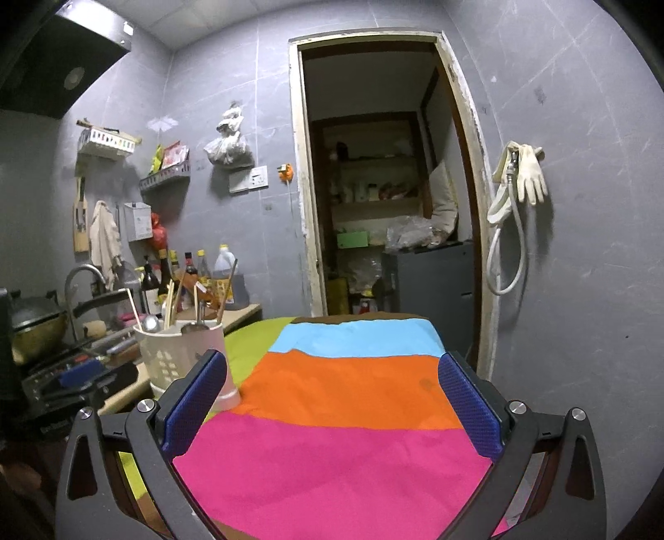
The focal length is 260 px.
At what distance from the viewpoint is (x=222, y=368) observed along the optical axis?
0.332 ft

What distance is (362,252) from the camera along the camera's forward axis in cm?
216.7

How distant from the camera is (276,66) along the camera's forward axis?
852mm

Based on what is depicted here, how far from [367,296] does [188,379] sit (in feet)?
6.718

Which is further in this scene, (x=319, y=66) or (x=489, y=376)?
(x=319, y=66)

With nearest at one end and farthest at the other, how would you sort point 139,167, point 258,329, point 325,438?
point 325,438, point 258,329, point 139,167

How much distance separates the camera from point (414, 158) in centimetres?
198.8

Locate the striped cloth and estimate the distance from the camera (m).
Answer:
(340, 456), 0.227 m

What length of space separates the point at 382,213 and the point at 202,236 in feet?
5.228

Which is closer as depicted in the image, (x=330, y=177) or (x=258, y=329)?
(x=258, y=329)

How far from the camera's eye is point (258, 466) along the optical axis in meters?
0.214

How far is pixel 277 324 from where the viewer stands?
2.242 feet

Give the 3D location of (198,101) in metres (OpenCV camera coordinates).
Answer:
(-0.646, -0.865, 0.914)

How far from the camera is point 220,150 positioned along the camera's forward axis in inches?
33.30

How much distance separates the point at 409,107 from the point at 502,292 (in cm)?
189.8

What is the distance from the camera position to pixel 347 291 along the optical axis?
205.8 centimetres

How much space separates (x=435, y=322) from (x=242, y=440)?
124.4cm

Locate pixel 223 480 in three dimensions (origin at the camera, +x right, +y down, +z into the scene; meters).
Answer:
(-0.111, 0.212, 0.185)
